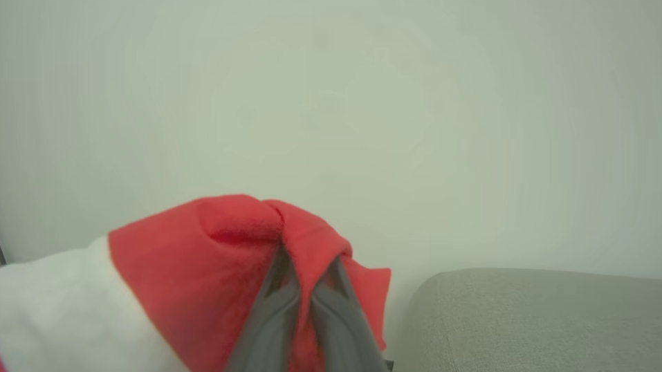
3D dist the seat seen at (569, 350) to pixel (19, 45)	98.9 centimeters
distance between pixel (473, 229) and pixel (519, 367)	28.2 centimeters
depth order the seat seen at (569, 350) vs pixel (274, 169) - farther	pixel (274, 169)
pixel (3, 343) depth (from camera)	7.1 centimeters
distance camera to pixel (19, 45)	63.4 centimeters
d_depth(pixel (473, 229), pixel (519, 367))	25.7 centimeters
